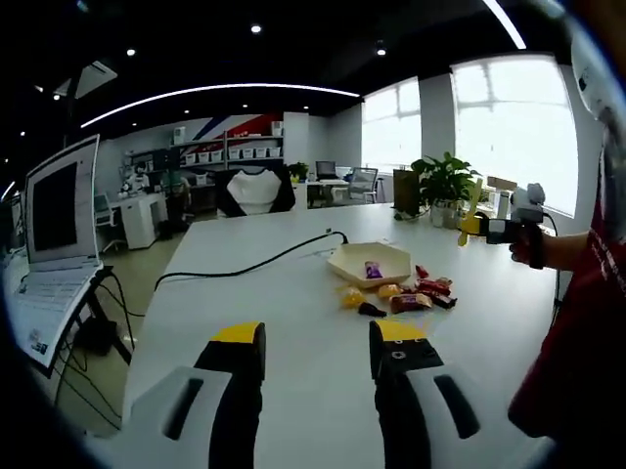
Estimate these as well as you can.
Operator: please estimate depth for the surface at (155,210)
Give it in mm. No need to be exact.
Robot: The depth is 2613 mm.
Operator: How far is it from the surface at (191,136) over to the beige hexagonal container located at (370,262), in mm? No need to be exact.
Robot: Close to 5360 mm.
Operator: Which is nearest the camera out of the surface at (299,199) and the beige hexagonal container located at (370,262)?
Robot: The nearer one is the beige hexagonal container located at (370,262).
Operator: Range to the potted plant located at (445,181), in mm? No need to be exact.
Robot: It's 829 mm away.
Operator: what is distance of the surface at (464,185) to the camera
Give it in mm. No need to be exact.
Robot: It's 793 mm away.
